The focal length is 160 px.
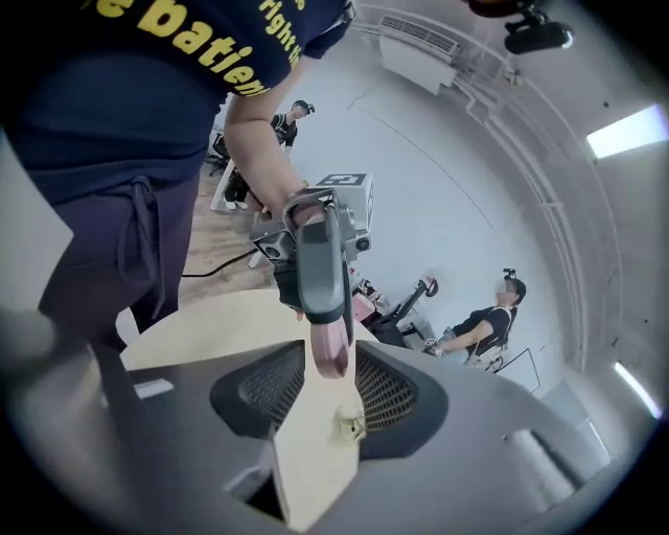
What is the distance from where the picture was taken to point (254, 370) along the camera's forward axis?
0.203 ft

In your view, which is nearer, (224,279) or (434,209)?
(224,279)

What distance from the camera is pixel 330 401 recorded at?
0.33 m

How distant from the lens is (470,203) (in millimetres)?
1486

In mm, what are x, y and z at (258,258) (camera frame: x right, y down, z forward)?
(-715, -59, 1440)

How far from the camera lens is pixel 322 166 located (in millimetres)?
1945

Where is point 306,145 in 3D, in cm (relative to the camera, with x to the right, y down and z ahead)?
(-37.3, -170.9, 193.5)

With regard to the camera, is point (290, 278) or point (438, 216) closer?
point (290, 278)

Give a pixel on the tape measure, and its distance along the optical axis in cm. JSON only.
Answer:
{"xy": [332, 353], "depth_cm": 8.6}

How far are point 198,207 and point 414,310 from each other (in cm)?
284.3

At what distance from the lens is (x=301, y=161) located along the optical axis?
2006mm

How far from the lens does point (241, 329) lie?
1.055ft

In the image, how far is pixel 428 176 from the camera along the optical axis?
1598 millimetres

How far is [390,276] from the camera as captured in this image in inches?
74.99

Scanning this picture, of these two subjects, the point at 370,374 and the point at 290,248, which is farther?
the point at 290,248

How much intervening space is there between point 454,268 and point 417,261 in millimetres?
479

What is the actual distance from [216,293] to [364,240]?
125.5 centimetres

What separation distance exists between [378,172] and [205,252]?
2089 millimetres
